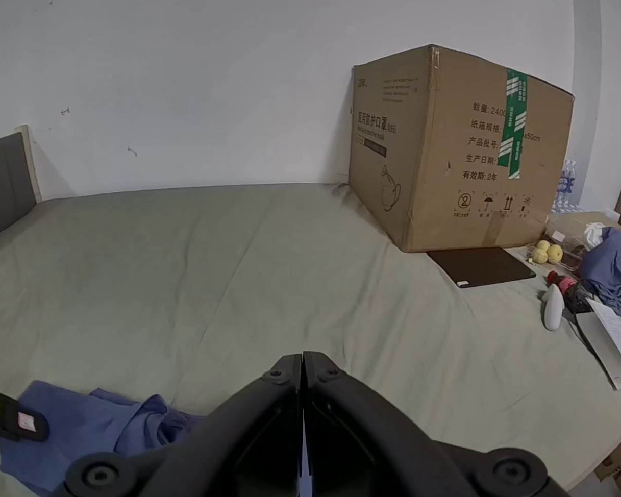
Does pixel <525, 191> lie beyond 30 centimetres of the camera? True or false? True
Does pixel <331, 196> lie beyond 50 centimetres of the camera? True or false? True
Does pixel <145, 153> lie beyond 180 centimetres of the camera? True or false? False
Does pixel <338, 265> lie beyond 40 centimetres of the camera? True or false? True
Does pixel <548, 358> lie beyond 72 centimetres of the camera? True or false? False
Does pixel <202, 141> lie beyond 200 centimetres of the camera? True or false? False
